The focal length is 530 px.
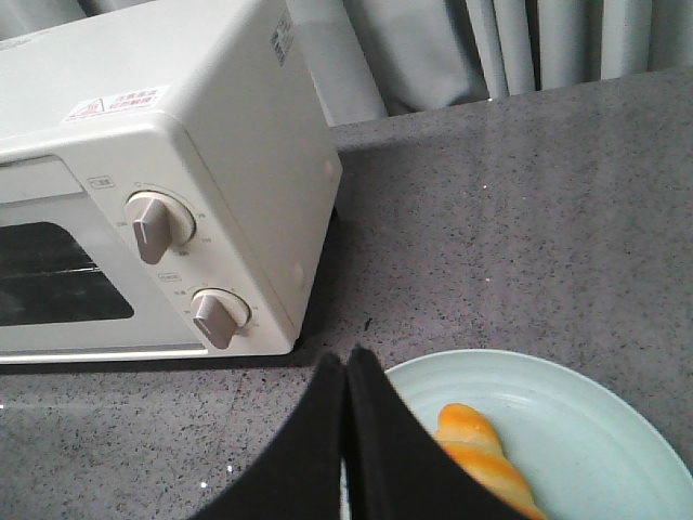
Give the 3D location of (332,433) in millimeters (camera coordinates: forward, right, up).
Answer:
(81, -3, -28)

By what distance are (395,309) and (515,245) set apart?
10.4 centimetres

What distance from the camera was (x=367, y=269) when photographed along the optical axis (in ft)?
1.409

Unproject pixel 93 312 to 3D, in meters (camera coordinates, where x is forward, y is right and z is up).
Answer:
(0.361, -0.174, -0.043)

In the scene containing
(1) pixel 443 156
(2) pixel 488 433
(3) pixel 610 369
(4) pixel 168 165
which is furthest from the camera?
(1) pixel 443 156

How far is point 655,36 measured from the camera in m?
0.539

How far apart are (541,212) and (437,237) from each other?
0.083 metres

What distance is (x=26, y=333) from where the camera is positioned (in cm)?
39.6

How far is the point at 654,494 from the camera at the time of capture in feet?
0.820

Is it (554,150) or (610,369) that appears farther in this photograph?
(554,150)

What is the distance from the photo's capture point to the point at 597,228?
0.393 meters

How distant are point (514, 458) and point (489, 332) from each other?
87 mm

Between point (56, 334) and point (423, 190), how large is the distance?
12.52 inches

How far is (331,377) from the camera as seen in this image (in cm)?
9.9

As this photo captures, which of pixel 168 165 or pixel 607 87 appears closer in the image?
pixel 168 165

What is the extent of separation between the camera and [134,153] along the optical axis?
0.833 ft

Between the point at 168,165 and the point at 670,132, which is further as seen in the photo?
the point at 670,132

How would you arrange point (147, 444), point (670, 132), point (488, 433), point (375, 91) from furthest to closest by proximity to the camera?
1. point (375, 91)
2. point (670, 132)
3. point (147, 444)
4. point (488, 433)

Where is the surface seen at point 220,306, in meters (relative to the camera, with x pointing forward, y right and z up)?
(0.322, -0.079, -0.035)

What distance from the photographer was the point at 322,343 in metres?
0.386

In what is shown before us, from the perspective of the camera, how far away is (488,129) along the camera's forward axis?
52.4cm

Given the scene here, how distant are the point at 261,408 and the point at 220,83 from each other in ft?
0.688

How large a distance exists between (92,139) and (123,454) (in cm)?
22.2
